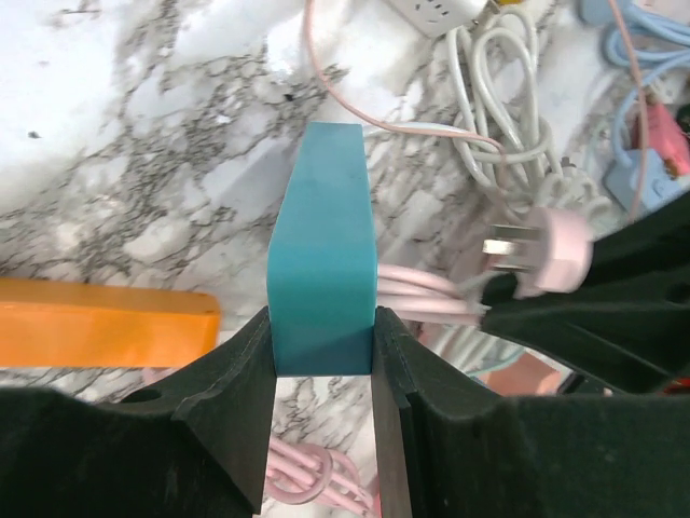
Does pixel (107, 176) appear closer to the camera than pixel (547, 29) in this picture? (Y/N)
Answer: Y
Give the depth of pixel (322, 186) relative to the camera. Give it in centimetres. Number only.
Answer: 15.7
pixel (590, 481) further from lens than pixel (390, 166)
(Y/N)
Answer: N
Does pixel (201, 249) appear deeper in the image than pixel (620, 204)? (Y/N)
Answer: N
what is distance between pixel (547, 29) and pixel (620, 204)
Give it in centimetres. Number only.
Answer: 18.9
